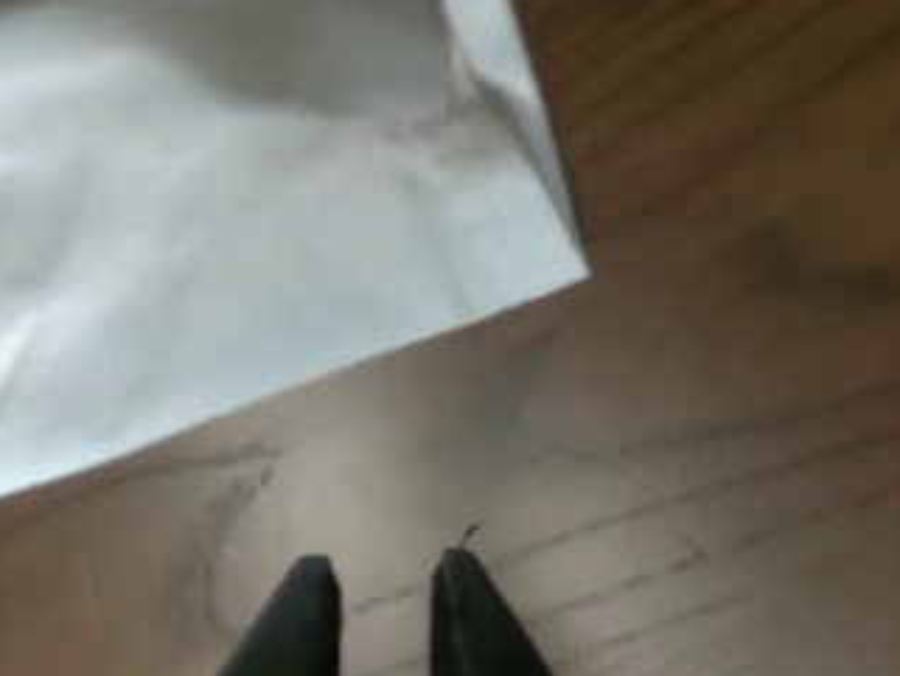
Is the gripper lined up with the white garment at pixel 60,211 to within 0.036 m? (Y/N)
N
